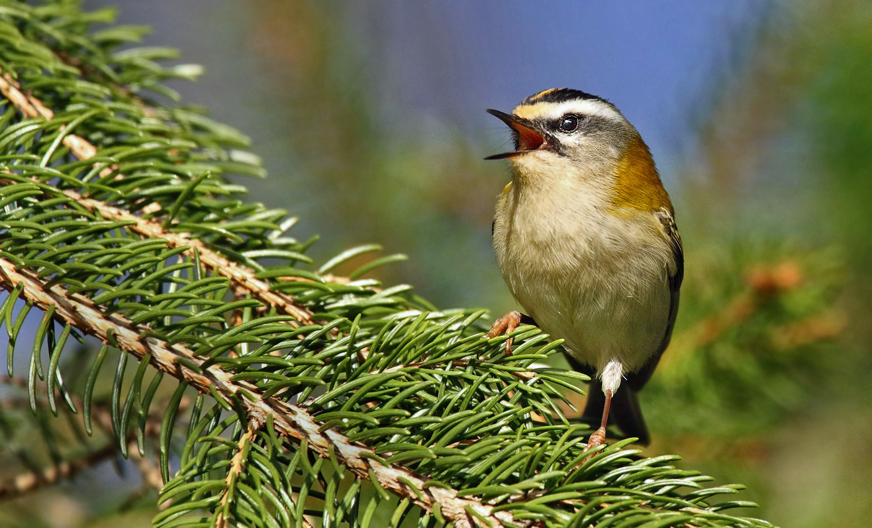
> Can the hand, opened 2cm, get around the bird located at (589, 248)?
no
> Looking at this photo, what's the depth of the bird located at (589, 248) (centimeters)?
around 22.7cm
